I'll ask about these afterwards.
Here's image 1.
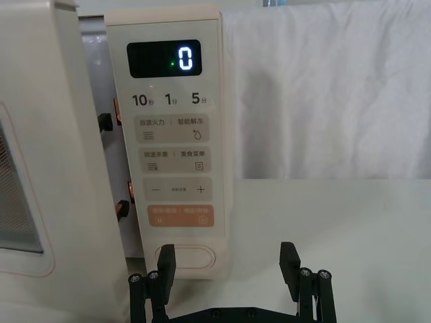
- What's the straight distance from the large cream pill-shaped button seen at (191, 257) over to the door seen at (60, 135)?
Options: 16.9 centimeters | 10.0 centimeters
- 16.9 centimeters
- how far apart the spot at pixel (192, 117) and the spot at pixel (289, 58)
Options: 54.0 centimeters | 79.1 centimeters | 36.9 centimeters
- 36.9 centimeters
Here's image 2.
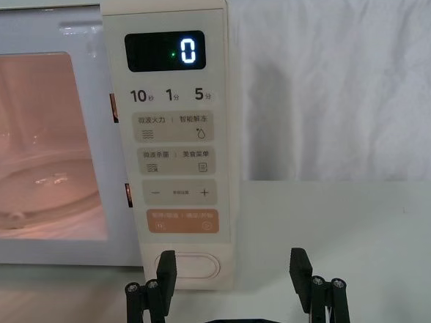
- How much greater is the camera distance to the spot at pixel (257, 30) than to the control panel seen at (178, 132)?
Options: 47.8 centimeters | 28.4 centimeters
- 28.4 centimeters
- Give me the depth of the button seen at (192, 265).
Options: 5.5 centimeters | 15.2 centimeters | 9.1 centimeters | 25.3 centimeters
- 25.3 centimeters
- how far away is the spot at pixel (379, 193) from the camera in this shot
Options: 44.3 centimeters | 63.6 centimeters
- 44.3 centimeters
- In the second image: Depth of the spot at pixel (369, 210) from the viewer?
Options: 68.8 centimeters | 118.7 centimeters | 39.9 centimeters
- 39.9 centimeters
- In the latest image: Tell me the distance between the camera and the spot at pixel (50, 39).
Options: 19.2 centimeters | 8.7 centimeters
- 19.2 centimeters
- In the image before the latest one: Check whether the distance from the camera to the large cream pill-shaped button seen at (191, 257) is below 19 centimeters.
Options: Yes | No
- No
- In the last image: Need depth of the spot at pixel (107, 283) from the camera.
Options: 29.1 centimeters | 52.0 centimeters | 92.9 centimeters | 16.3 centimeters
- 29.1 centimeters
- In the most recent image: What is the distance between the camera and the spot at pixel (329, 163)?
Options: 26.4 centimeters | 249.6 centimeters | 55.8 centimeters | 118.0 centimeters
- 55.8 centimeters
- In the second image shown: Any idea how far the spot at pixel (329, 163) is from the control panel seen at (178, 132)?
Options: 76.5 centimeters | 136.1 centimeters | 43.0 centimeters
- 43.0 centimeters
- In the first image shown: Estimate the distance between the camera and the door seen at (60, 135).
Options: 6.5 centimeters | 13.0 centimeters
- 13.0 centimeters
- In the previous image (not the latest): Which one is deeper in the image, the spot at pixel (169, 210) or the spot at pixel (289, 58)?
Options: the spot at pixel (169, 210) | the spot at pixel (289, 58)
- the spot at pixel (289, 58)
